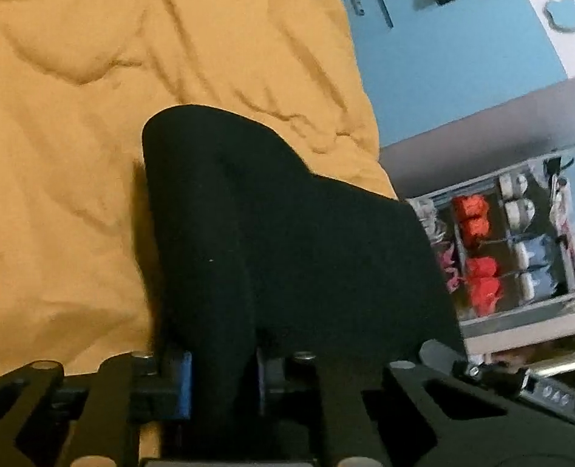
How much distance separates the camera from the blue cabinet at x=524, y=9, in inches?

around 40.7 inches

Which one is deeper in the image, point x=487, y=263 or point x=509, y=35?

point x=487, y=263

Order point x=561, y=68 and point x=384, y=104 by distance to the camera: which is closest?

point x=561, y=68

